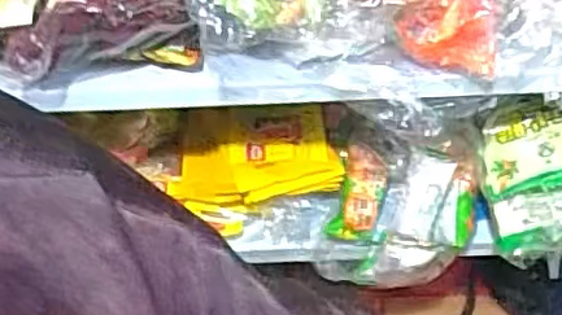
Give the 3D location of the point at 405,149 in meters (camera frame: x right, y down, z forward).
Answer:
(0.182, -0.011, 1.127)

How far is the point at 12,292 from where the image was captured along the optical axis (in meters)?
0.199

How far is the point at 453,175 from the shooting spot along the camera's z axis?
1.084 metres

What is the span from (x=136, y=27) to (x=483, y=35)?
1.262ft

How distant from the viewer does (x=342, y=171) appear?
3.794 ft

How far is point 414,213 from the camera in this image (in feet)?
3.612

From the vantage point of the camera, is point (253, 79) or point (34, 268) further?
point (253, 79)

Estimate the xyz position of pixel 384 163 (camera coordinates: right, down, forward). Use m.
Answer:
(0.154, 0.010, 1.147)

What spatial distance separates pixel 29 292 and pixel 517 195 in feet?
2.999

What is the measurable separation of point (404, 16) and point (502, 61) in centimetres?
12.3

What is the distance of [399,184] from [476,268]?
0.423 meters

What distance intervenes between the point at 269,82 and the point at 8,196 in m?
0.755

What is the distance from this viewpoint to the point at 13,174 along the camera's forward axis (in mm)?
201

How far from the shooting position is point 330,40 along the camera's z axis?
92.3cm

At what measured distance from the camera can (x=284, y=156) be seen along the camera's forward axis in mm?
1145

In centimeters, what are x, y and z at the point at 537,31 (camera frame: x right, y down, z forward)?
(28.7, -14.1, 85.5)

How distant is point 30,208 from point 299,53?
748 mm

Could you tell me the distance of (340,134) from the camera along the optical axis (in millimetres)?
1197

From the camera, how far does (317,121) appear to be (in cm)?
117.6

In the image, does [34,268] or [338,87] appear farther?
[338,87]
